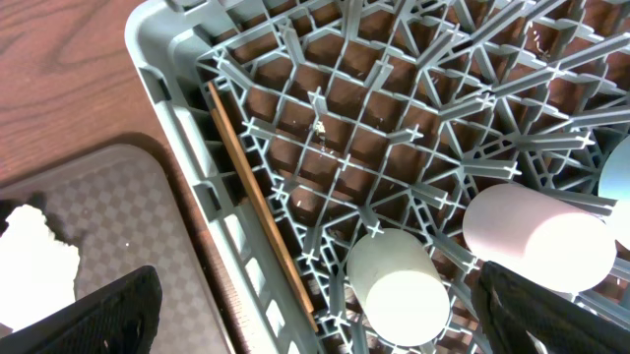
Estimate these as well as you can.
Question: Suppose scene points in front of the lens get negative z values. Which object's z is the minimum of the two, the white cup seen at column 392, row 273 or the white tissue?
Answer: the white tissue

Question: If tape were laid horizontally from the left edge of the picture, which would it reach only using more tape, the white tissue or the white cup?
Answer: the white cup

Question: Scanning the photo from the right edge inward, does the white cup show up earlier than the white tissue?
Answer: yes

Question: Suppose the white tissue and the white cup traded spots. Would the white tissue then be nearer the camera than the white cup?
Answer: yes

